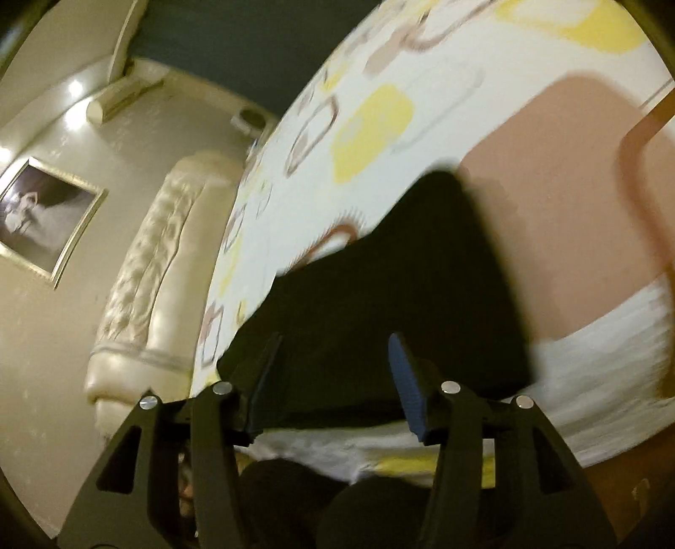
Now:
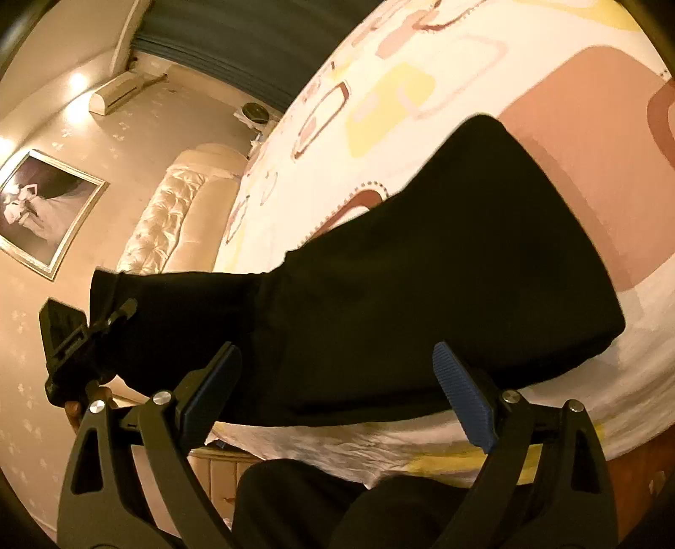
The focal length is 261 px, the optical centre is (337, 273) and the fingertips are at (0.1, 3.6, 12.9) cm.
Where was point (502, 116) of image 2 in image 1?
[467, 157]
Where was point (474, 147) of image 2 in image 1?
[431, 200]
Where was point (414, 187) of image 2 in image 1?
[382, 231]
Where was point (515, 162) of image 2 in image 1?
[461, 220]
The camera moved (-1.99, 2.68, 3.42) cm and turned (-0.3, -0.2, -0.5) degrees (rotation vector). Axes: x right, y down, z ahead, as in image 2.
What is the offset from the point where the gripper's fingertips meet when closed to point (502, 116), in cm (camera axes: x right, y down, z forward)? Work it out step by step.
Same point in image 1: (467, 157)
Lens distortion: too large to triangulate
Depth ≈ 15.5 cm
Right of the camera ≈ 13.8 cm
Down from the camera ≈ -13.1 cm
From the fingertips = (right, down, depth) - fingertips = (13.8, -13.1, 15.5) - (0.1, 3.6, 12.9) = (13.7, -16.7, 2.6) cm
Between the fingers? no
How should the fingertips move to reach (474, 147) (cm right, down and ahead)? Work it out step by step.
Same point in image 1: (431, 200)
Lens distortion: too large to triangulate
Depth ≈ 13.1 cm
Right of the camera ≈ 8.5 cm
Down from the camera ≈ -7.7 cm
From the fingertips = (right, down, depth) - fingertips = (8.5, -7.7, 13.1) - (0.1, 3.6, 12.9) = (8.4, -11.3, 0.2) cm
Between the fingers? no
